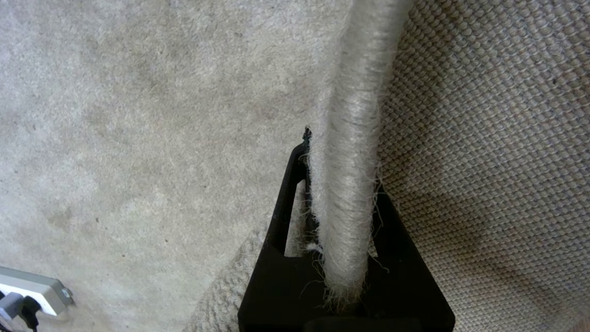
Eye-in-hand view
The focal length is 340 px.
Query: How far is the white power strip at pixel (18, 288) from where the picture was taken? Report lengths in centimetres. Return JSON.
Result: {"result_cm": 53.3}
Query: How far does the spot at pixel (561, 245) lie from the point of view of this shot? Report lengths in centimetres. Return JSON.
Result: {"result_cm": 24.3}
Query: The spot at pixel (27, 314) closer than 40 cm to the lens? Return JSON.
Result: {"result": false}
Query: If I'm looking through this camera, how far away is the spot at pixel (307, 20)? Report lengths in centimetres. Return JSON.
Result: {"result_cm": 22.2}
